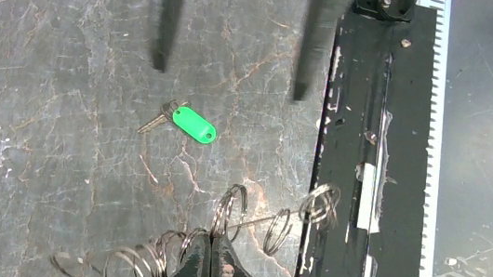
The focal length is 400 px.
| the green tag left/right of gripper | left |
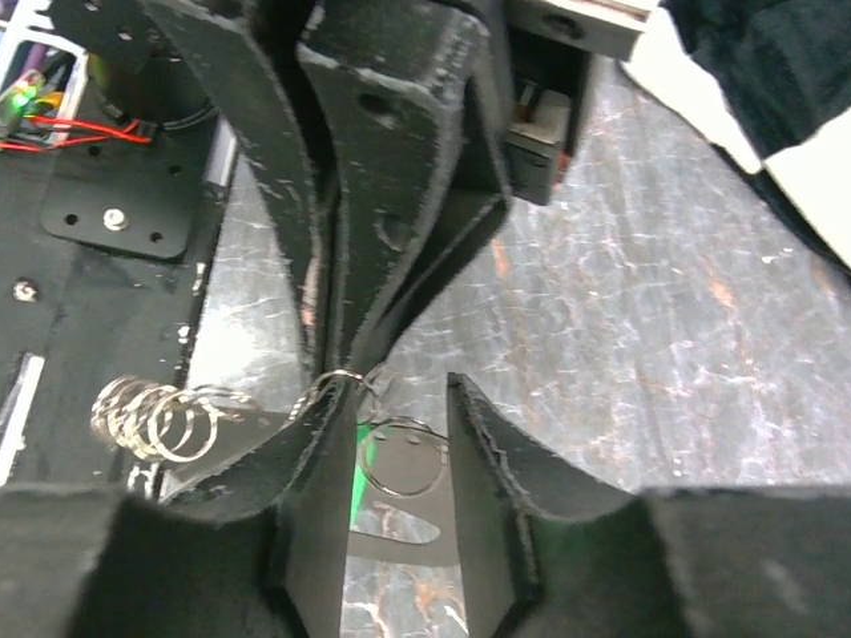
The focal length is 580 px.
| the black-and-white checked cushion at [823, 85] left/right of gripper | right |
